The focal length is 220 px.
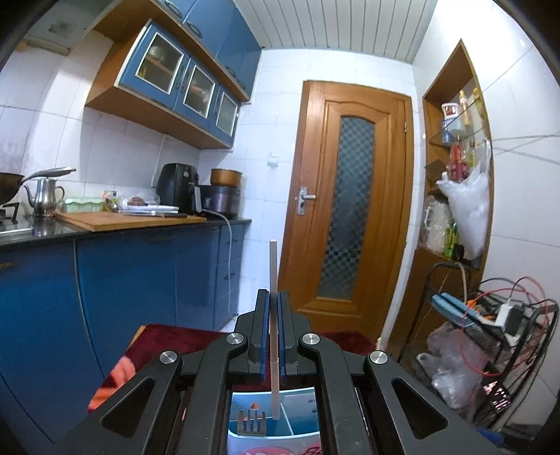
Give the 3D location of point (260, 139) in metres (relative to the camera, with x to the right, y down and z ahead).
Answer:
(-0.108, -0.751, 1.492)

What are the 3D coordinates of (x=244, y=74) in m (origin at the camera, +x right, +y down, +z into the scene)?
(-0.232, -1.225, 1.251)

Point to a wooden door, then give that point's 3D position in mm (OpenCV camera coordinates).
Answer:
[350,210], at (497, -193, 1364)

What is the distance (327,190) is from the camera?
135.7 centimetres

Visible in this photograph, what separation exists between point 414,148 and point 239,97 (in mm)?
1364

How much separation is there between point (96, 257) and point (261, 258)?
3.958ft

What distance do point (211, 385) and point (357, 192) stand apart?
145.1 cm

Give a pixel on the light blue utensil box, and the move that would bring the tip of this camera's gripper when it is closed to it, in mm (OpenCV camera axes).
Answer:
(298, 403), offset (27, 156, 69)

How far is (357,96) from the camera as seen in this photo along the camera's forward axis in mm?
1248

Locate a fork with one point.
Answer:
(250,420)

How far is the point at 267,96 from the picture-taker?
1.44 meters

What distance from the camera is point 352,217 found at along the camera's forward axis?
1.37 meters

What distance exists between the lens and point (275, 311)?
11.7cm

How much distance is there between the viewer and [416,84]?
3.657 feet

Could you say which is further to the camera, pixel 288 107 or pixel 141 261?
pixel 288 107

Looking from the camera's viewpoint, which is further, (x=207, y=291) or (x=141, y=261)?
(x=207, y=291)

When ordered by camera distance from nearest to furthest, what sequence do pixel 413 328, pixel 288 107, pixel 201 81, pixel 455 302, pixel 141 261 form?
pixel 455 302 < pixel 413 328 < pixel 141 261 < pixel 201 81 < pixel 288 107

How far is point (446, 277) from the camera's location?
0.62 m

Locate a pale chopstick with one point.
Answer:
(273, 266)

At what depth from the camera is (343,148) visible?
1.32 m

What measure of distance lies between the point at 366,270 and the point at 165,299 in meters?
1.24
